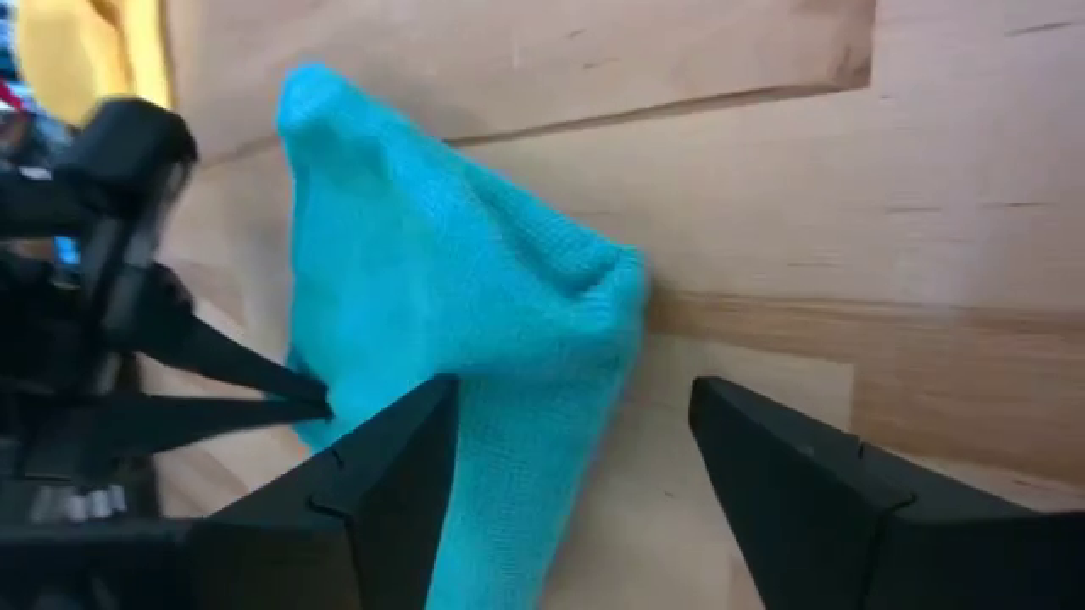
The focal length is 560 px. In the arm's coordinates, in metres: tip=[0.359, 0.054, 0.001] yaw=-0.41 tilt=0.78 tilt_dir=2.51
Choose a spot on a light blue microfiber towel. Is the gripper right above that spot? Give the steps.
Light blue microfiber towel: at (458, 282)
Where the gripper would land: (598, 395)
Offset right in the picture ≈ -0.023 m
Offset up in the picture ≈ 0.022 m
Picture right, in the arm's axes = (cos(yaw), sin(yaw)) = (cos(-0.41), sin(-0.41)) = (0.917, -0.399)
Picture up, in the arm's axes = (-sin(yaw), cos(yaw)) = (0.399, 0.917)
Move = offset right * picture right + offset up * picture up = -0.023 * (0.917, -0.399) + 0.022 * (0.399, 0.917) = (-0.012, 0.029) m
Goal = tip + move = (0.359, 0.054) + (-0.012, 0.029) = (0.347, 0.083) m
Distance to move = sqrt((-0.012)^2 + 0.029^2) = 0.031 m
Lined up (within 0.02 m)? 0.031 >= 0.02, so no
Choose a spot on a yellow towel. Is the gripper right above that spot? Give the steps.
Yellow towel: at (89, 41)
Where the gripper would land: (598, 395)
Offset right in the picture ≈ -0.387 m
Offset up in the picture ≈ 0.130 m
Picture right, in the arm's axes = (cos(yaw), sin(yaw)) = (cos(-0.41), sin(-0.41)) = (0.917, -0.399)
Picture up, in the arm's axes = (-sin(yaw), cos(yaw)) = (0.399, 0.917)
Move = offset right * picture right + offset up * picture up = -0.387 * (0.917, -0.399) + 0.130 * (0.399, 0.917) = (-0.303, 0.274) m
Goal = tip + move = (0.359, 0.054) + (-0.303, 0.274) = (0.056, 0.328) m
Distance to move = sqrt((-0.303)^2 + 0.274^2) = 0.409 m
Lined up (within 0.02 m)? 0.409 >= 0.02, so no
